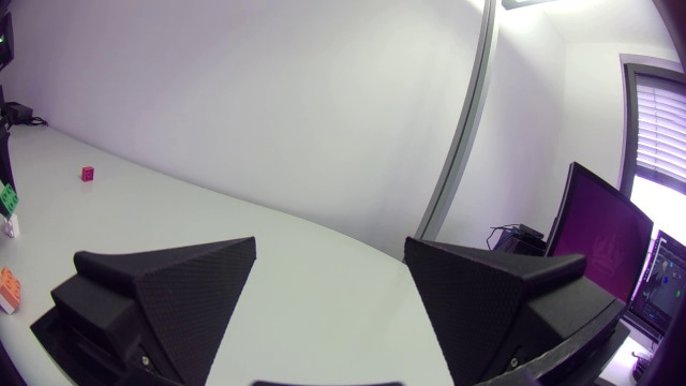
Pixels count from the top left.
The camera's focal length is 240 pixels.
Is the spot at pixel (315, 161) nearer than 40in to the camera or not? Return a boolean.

true

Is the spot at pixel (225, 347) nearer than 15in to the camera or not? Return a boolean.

true

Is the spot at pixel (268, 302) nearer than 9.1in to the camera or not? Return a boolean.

false

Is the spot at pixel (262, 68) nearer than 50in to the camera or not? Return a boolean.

true

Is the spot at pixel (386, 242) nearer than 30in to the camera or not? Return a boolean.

false

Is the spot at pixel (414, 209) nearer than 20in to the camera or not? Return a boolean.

false

